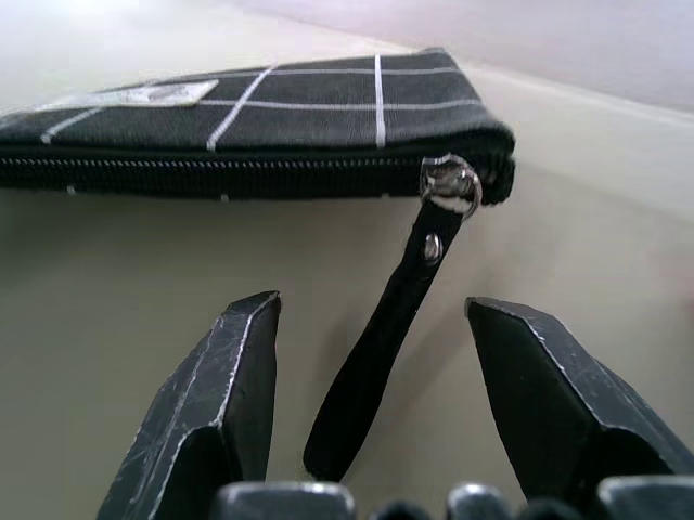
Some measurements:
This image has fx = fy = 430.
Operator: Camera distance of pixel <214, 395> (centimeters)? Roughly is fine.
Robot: about 6 centimeters
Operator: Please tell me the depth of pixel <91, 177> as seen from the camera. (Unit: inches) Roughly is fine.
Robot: about 4 inches
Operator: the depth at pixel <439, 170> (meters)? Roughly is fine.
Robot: about 0.09 meters
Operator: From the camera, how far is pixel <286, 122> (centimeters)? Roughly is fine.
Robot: about 11 centimeters
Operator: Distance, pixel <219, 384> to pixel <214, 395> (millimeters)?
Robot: about 2 millimeters
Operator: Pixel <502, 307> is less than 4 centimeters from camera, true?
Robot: no
